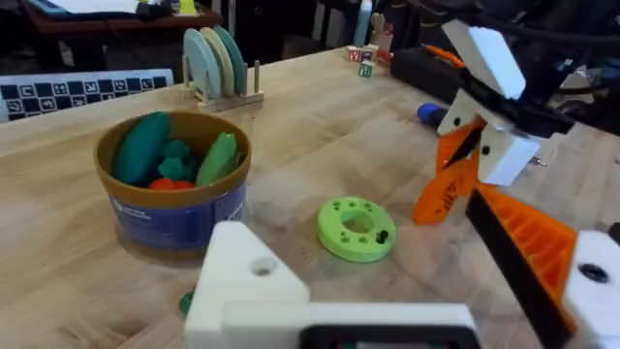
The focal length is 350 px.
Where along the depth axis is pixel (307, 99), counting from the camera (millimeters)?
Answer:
688
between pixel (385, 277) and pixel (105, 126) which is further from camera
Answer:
pixel (105, 126)
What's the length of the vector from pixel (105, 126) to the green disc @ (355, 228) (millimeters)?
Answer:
388
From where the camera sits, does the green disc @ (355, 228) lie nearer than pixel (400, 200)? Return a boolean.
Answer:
true
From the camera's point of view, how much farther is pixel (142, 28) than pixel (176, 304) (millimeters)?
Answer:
1026
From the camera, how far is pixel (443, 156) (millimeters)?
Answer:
410
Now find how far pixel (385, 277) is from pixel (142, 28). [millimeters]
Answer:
1369
